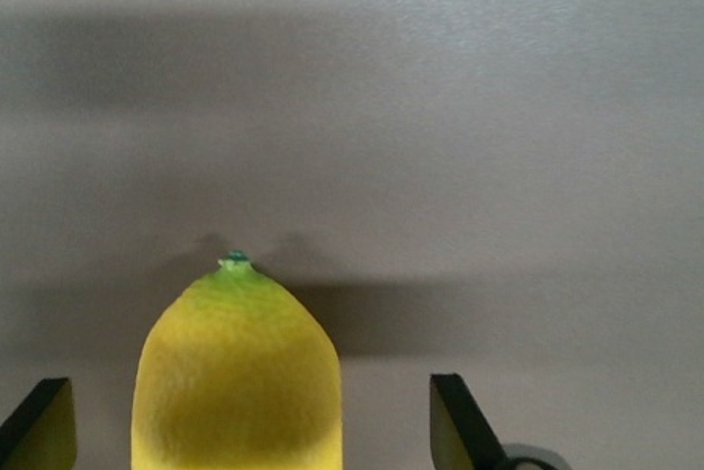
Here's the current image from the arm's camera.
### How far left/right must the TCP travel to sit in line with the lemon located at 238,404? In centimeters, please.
left 0.3 cm

